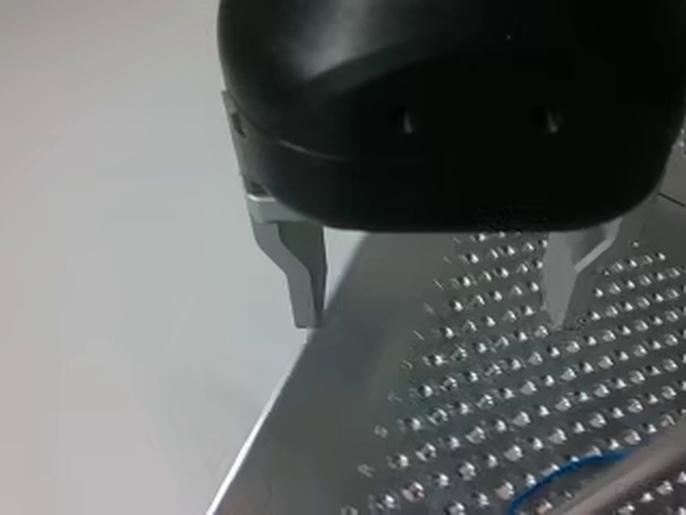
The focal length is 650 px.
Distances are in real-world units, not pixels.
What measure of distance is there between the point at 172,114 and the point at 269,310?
15.5 cm

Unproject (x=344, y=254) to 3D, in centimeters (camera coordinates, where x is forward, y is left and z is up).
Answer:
(36.1, -0.1, 0.2)

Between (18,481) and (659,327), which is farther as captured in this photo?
(659,327)

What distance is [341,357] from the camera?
31.7 centimetres

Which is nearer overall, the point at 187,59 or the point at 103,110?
the point at 103,110

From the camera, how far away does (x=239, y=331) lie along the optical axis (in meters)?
0.32

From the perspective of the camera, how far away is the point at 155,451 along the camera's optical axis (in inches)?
10.65

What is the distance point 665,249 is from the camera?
43.4cm

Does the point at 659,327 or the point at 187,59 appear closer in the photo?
the point at 659,327

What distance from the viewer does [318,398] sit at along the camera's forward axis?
0.985ft

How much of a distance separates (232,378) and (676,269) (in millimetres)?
305

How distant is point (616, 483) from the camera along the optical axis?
0.19 metres

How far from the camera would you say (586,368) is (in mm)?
354

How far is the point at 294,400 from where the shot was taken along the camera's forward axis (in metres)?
0.30

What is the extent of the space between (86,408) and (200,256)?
9.5cm

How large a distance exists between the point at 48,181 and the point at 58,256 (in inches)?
2.02

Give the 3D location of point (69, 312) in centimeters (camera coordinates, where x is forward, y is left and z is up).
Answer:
(30.3, 12.2, -2.5)
